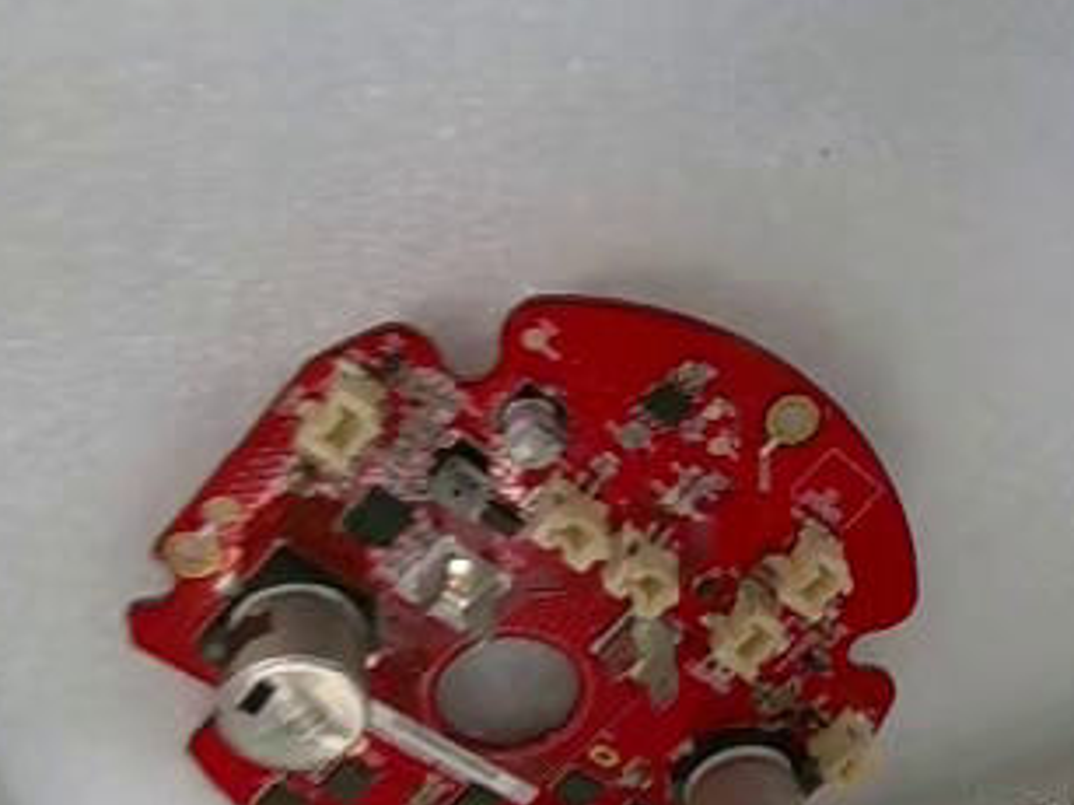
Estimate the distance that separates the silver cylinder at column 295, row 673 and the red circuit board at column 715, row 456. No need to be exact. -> ~5 cm
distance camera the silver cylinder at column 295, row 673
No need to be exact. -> ~15 cm
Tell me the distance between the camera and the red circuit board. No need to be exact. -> ~16 cm
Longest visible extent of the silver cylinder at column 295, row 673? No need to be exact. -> ~2 cm
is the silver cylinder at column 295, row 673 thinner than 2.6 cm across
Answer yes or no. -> Yes
